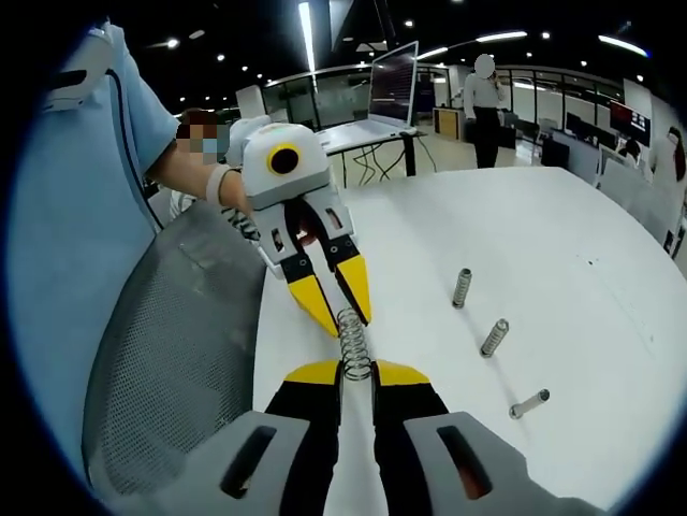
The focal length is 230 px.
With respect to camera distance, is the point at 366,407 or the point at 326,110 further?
the point at 326,110

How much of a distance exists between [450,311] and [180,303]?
0.337m

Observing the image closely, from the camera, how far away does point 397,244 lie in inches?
14.96

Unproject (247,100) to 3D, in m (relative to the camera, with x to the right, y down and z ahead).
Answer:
(-2.821, -4.334, 4.454)

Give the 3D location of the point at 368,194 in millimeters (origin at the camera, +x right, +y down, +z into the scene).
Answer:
(40, -175, 559)

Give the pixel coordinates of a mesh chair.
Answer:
(172, 355)

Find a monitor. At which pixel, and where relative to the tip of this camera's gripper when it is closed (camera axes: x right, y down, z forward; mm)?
(393,84), offset (106, -547, 348)

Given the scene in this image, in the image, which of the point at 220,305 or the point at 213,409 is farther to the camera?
the point at 220,305

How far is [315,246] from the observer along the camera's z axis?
0.412 m

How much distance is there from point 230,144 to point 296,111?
6.187 metres

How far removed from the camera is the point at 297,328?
0.279 metres

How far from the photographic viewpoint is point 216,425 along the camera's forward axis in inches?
6.81

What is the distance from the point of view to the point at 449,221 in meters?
0.410

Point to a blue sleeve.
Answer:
[149,120]

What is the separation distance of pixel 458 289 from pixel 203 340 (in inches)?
12.35

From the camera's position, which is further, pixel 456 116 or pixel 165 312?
pixel 456 116

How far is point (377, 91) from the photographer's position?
589 mm

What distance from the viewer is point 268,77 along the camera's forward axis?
163.50 inches

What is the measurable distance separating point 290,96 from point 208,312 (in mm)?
6276

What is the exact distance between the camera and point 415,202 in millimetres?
488
